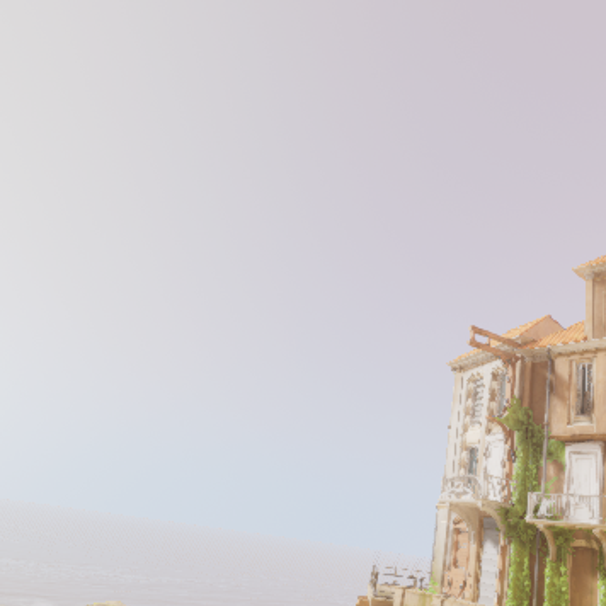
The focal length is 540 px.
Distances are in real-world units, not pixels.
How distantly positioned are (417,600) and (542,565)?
5.76 m

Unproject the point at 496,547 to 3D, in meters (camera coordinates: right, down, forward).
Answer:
(9.15, 11.61, 23.39)

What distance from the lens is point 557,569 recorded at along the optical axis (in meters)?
20.1

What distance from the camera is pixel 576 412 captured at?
22464 millimetres

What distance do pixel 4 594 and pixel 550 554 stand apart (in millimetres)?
67901

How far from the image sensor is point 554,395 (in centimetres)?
2340

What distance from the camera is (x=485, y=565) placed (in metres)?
23.6

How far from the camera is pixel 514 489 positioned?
23.1 metres

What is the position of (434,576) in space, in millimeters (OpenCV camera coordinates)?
(6960, 14441, 26369)

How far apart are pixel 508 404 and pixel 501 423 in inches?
40.7

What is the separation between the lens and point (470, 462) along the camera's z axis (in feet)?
91.4

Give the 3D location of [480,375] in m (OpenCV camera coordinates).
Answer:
(10.14, 4.19, 29.14)

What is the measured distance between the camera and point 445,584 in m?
25.7

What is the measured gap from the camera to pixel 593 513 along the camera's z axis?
1864 centimetres

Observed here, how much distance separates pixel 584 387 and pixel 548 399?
5.79ft

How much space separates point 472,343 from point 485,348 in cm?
85

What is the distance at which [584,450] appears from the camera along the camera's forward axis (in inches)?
846

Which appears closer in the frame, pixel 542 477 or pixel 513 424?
pixel 542 477

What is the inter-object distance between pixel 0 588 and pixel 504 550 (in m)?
70.8
